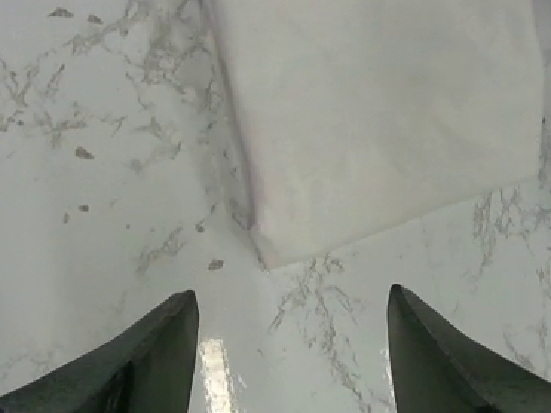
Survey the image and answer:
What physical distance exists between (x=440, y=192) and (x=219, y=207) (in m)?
0.167

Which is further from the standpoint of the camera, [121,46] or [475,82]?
[475,82]

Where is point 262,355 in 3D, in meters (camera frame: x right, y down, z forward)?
(-0.008, 0.095, 0.367)

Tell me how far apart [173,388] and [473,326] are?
36.8 cm

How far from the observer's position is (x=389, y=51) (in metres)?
0.403

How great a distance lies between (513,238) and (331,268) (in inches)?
6.90

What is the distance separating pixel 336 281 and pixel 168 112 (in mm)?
159

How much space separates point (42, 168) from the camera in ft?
1.122

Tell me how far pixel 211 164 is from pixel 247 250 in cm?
6.1

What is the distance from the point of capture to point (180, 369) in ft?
0.409

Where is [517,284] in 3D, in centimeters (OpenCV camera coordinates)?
(19.8, 6.4, 46.6)

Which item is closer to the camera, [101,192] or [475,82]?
[101,192]

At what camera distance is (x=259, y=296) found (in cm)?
37.6

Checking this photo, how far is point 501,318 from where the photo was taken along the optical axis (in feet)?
1.478

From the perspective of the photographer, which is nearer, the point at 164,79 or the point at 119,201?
the point at 119,201

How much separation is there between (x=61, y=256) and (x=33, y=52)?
12.5 centimetres

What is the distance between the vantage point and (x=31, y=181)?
13.31 inches

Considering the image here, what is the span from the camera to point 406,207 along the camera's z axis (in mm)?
417

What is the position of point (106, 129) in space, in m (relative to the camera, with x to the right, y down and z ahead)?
(-0.103, -0.047, 0.362)

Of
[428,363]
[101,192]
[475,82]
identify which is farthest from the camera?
[475,82]

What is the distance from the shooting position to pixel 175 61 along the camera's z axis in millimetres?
392

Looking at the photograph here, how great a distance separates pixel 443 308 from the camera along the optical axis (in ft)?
1.414

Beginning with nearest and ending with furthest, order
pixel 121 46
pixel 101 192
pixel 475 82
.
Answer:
pixel 101 192 → pixel 121 46 → pixel 475 82
